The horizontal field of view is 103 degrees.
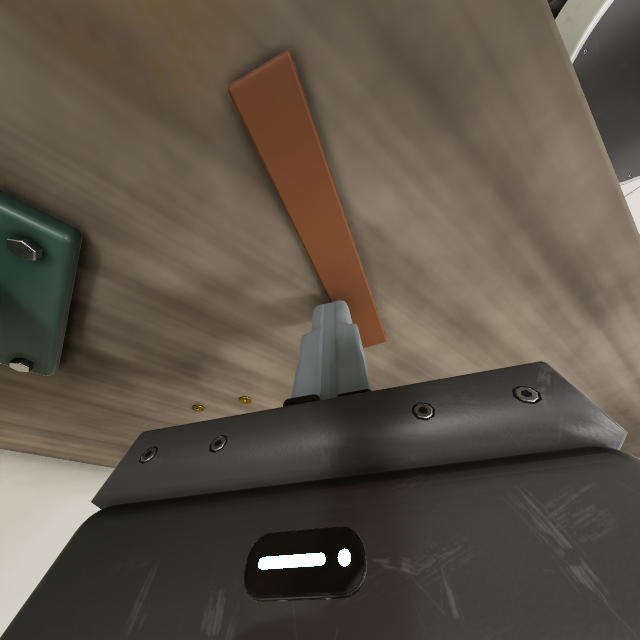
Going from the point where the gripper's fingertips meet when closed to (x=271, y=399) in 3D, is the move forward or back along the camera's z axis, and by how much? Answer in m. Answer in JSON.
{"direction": "forward", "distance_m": 0.090}

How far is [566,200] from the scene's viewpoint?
12.6 cm

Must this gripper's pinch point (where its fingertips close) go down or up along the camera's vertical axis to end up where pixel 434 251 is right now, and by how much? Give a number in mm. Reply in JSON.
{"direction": "up", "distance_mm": 37}

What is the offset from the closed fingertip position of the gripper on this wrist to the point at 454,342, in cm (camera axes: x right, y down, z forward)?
(9.6, 1.9, 4.2)

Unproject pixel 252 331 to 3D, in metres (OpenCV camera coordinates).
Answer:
(-0.048, 0.008, 0.181)

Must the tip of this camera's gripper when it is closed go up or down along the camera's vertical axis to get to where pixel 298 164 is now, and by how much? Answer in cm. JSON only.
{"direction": "up", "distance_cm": 6.5}

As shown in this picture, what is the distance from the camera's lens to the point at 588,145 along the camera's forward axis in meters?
0.110

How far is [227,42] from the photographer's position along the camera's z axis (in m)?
0.087

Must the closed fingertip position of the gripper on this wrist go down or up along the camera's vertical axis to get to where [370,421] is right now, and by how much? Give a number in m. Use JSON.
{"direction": "down", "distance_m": 0.025}

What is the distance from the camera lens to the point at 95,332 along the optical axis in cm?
17.7

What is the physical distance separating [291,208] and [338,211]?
23 mm

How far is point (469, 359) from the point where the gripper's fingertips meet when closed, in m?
0.134

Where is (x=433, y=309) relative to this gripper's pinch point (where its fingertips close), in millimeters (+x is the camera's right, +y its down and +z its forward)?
(69, -5, 19)

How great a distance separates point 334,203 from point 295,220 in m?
0.021

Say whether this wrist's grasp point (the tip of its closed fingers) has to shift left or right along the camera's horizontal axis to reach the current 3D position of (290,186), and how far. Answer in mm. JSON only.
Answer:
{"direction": "left", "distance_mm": 21}

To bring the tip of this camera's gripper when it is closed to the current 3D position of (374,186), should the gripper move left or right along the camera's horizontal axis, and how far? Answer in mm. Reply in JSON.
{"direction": "right", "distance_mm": 18}

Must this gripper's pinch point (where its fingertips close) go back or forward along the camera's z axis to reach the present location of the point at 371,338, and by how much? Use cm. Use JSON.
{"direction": "forward", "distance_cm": 3.1}

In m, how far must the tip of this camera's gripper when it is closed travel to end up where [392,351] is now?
0.073

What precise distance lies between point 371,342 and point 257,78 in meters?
0.153

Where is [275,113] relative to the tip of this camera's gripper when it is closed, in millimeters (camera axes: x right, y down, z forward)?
(-25, -78, -55)
